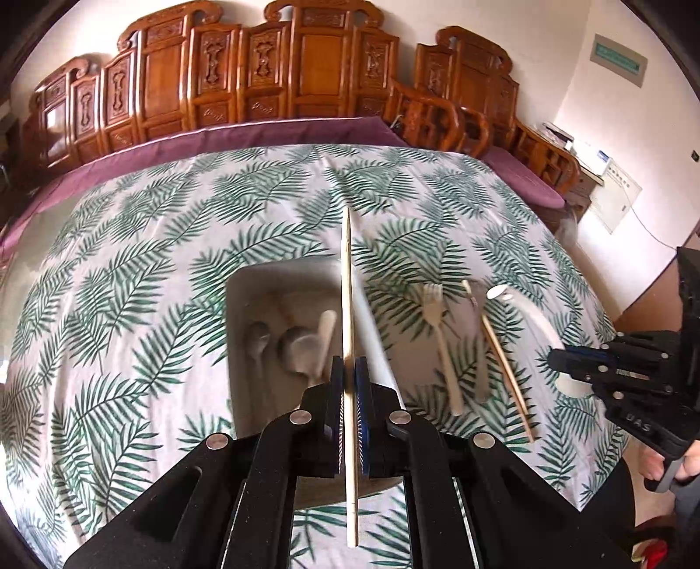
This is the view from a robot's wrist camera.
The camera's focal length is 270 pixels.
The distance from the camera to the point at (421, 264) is 13.8 in.
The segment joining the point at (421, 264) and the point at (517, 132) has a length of 59.2 in.
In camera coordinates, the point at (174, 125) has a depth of 31.9 in.
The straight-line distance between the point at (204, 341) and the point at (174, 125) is 45.6 in.
